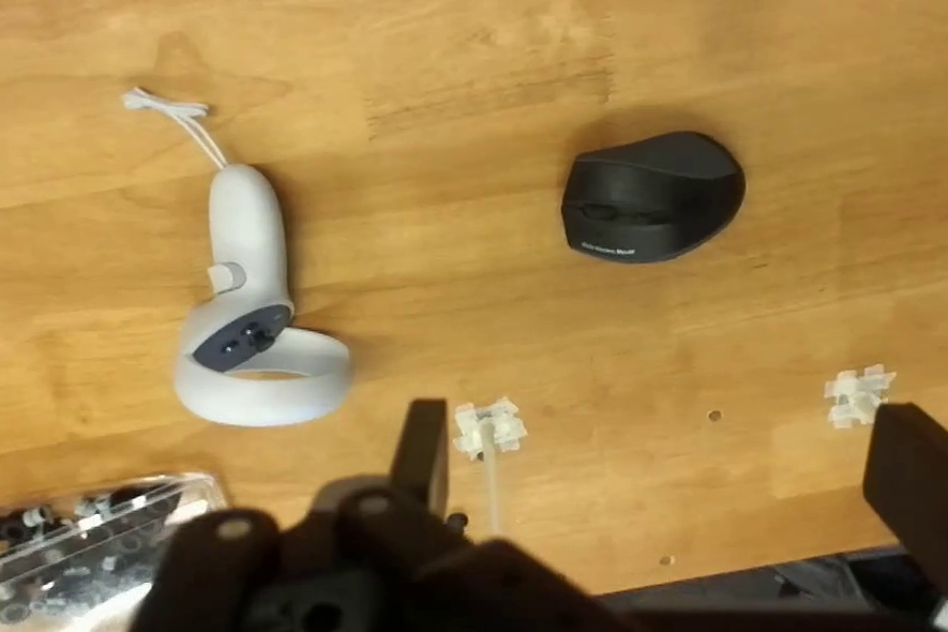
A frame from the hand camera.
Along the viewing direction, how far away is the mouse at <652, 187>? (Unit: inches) 16.3 in
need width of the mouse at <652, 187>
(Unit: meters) 0.066 m
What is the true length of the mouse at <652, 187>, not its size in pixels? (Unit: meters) 0.101 m
